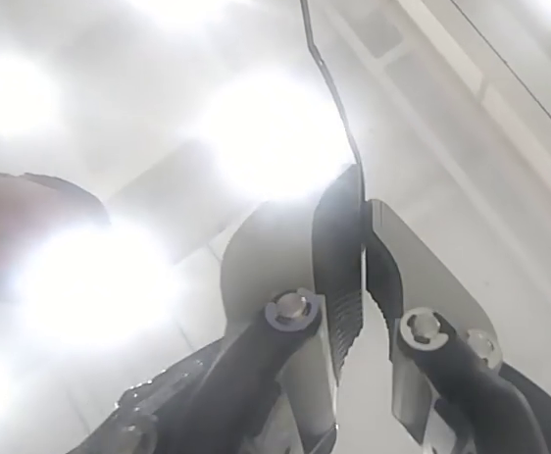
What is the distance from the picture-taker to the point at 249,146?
5019 millimetres

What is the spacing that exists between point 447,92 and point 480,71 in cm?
50.3

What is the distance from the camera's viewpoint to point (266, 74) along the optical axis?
516.4cm

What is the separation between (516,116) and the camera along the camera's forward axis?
13.812 ft

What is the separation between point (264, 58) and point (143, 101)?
1357mm

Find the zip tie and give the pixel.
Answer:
(329, 83)

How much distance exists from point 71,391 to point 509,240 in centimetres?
440.3

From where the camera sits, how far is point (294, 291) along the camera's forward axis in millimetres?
93

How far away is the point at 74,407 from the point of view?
479.8 cm

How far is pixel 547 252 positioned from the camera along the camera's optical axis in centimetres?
406.4

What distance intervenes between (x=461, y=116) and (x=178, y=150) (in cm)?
300.8

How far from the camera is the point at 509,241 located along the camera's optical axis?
417.8 cm

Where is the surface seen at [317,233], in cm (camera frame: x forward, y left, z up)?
(10.4, -0.9, -0.1)

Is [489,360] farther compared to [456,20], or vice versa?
[456,20]

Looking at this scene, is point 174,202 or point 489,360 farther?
point 174,202

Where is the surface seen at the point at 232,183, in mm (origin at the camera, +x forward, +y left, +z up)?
(4989, 428, 447)

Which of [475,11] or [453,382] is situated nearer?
[453,382]

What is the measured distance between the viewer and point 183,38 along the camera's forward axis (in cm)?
532.6
